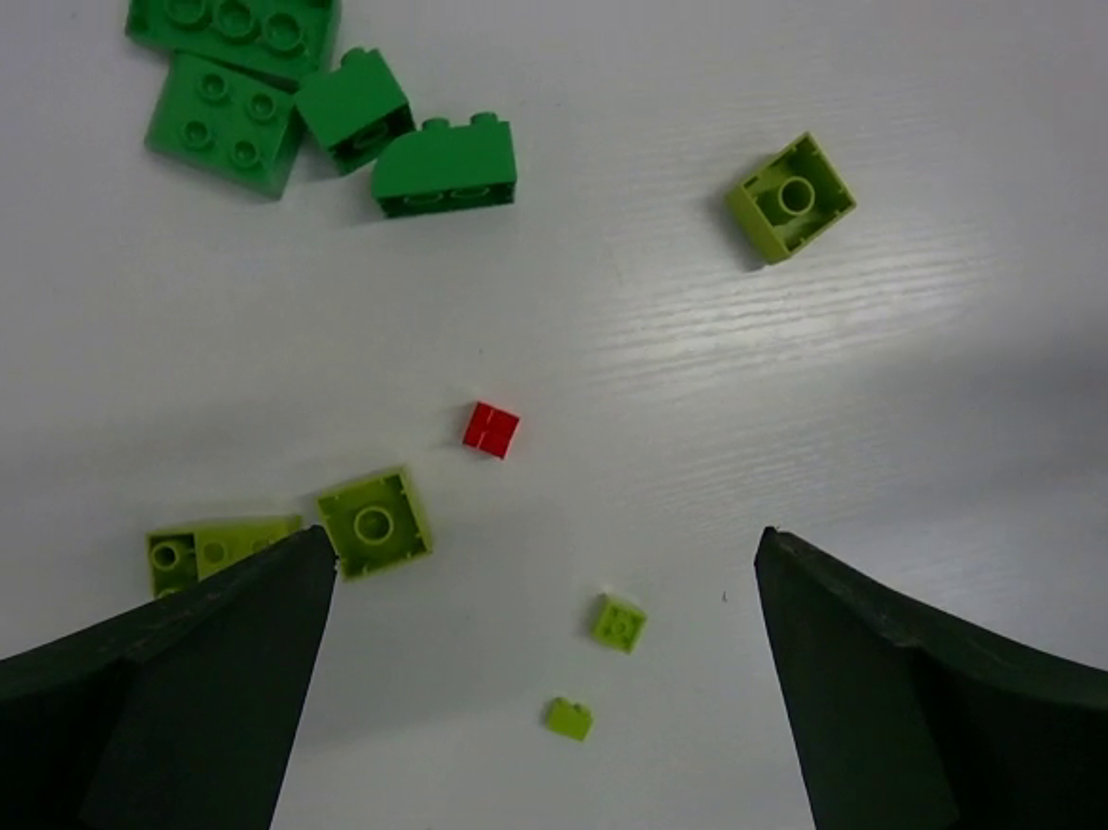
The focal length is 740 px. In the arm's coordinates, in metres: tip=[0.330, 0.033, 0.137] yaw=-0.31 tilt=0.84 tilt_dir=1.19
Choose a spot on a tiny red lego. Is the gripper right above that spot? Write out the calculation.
Tiny red lego: pixel (489, 431)
Going straight down, the gripper lands at: (530, 492)
Gap right in the picture: about -0.014 m
Gap up in the picture: about 0.024 m
Picture right, in the arm's axes = (cos(yaw), sin(yaw)) = (cos(-0.31), sin(-0.31)) = (0.952, -0.305)
Picture up, in the arm's axes = (-sin(yaw), cos(yaw)) = (0.305, 0.952)
Move = gap right * picture right + gap up * picture up = -0.014 * (0.952, -0.305) + 0.024 * (0.305, 0.952) = (-0.006, 0.027) m
Target = tip + move = (0.330, 0.033) + (-0.006, 0.027) = (0.324, 0.060) m
Length of the move = sqrt((-0.006)^2 + 0.027^2) = 0.028 m
Lined up (within 0.02 m)? 0.028 >= 0.02, so no
